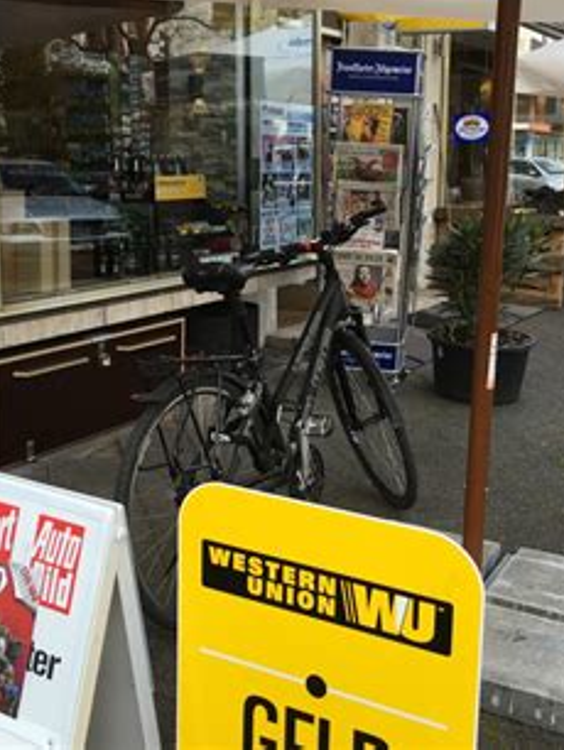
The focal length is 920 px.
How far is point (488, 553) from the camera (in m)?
3.430
